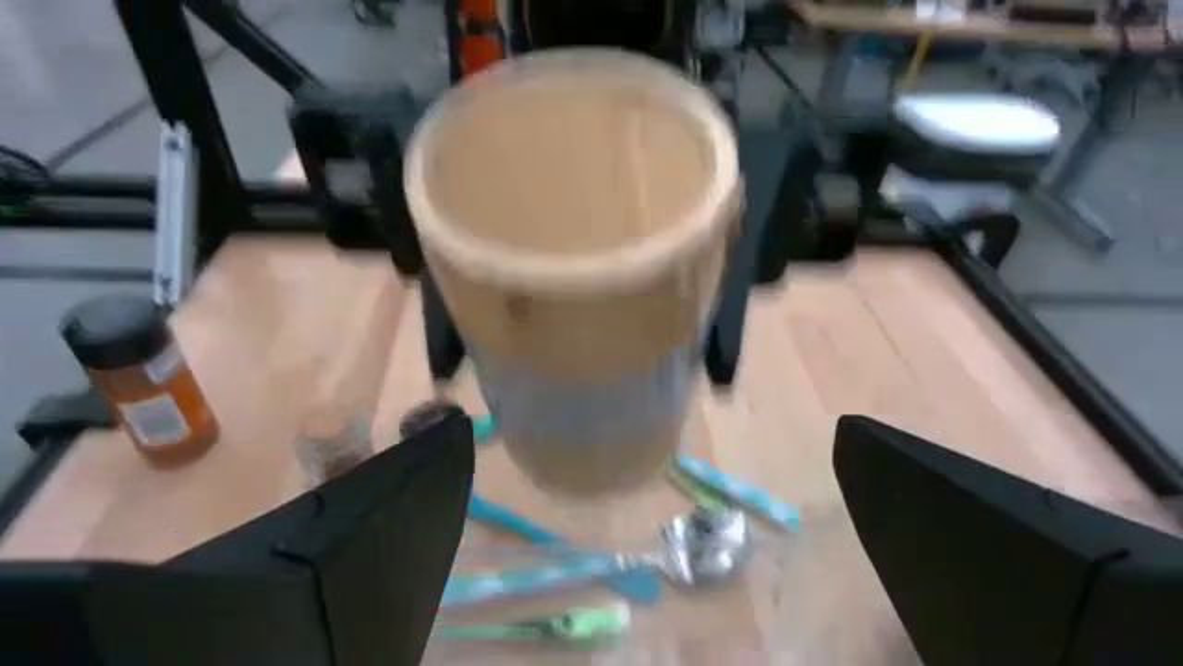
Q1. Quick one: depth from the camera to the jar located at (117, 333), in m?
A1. 0.315 meters

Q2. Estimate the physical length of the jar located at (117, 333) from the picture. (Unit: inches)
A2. 4.3 inches

